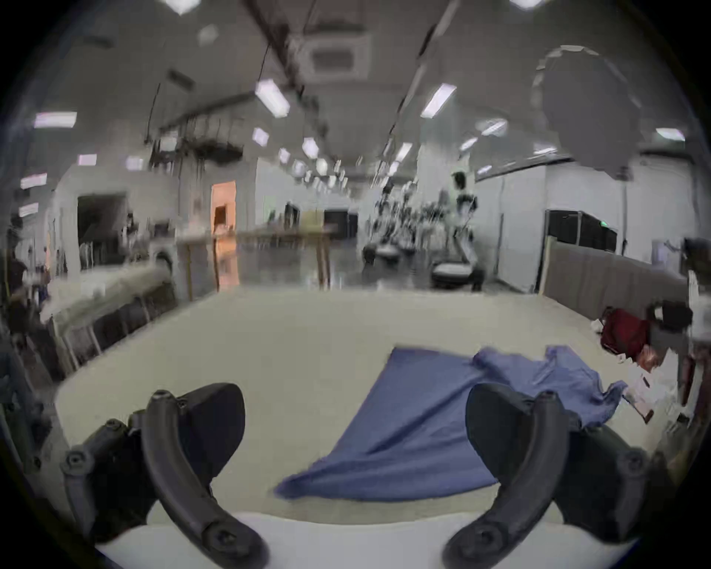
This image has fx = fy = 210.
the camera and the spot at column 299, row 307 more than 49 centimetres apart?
yes
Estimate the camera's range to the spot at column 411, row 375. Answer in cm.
approx. 45.9 centimetres
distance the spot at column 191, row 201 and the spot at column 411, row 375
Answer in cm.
approx. 823.8 centimetres
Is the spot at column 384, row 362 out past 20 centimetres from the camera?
yes
